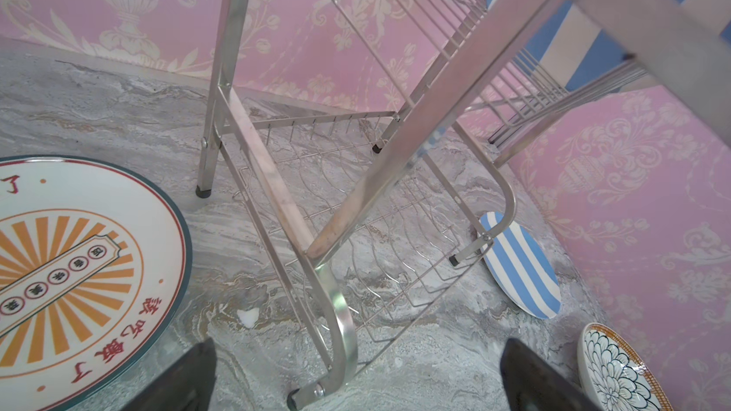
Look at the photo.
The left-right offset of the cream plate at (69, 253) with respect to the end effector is 24.4 cm left.
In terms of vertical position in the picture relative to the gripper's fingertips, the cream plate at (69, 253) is further up.
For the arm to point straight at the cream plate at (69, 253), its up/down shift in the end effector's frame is 6.9 cm down.
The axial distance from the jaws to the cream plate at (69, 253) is 13.5 cm.
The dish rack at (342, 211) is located 7.2 cm from the end effector's fingertips.
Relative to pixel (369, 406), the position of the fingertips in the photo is higher.
